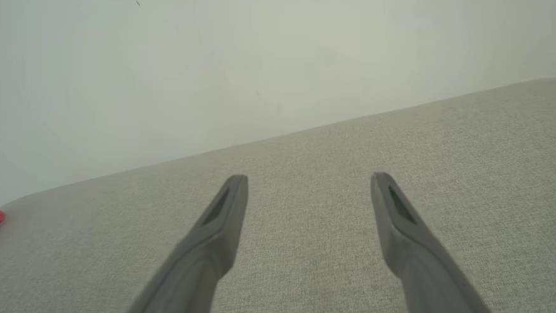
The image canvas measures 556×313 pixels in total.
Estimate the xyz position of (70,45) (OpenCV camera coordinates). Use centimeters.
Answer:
(-40.5, -21.7, 67.0)

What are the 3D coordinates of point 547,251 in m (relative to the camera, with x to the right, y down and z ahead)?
(0.176, 0.062, 0.174)

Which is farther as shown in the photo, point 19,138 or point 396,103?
point 19,138

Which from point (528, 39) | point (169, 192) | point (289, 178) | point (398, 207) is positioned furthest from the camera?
point (528, 39)

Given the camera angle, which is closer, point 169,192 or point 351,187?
point 351,187

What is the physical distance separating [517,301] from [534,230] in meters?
0.061

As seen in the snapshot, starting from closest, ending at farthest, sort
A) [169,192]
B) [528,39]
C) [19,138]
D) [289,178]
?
[289,178] → [169,192] → [528,39] → [19,138]

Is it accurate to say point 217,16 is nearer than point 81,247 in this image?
No

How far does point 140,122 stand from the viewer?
719 millimetres

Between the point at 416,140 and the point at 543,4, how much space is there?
427 millimetres

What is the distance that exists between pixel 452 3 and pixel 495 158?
386 mm

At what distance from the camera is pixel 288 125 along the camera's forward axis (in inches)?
26.36

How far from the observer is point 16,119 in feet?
2.482

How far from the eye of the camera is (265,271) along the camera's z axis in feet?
0.791

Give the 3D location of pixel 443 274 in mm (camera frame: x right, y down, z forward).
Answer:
(37, 27, 64)

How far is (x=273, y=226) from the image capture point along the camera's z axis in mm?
283

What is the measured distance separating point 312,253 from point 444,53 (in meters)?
0.507

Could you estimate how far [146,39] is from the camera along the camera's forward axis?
0.642 m

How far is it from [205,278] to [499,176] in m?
0.270

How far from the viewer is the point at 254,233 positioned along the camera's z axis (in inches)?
11.10

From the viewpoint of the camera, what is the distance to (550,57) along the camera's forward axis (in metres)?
0.522

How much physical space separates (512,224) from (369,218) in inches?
4.19

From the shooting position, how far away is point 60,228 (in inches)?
16.18
